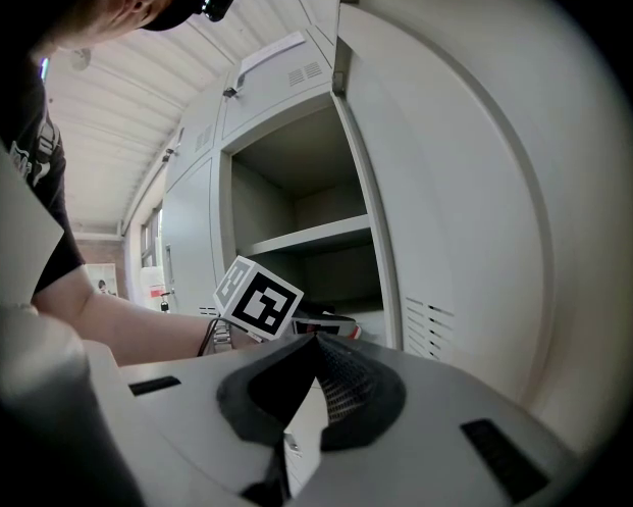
### Judge whether point (334, 284) lies more than 100cm away from the camera. Reply YES or NO.
NO

### Which is the closer of the two, point (242, 201) or point (457, 301)?
point (457, 301)

### Need depth of point (375, 197) from the camera.
16.1cm

### 20cm — is point (433, 180) closer than that to the camera? Reply YES or NO.
YES

### Is point (283, 225) set back farther from the camera than point (327, 150)? Reply YES or NO.
YES

### Please estimate how far point (283, 225) lies from point (327, 150).
27.1cm

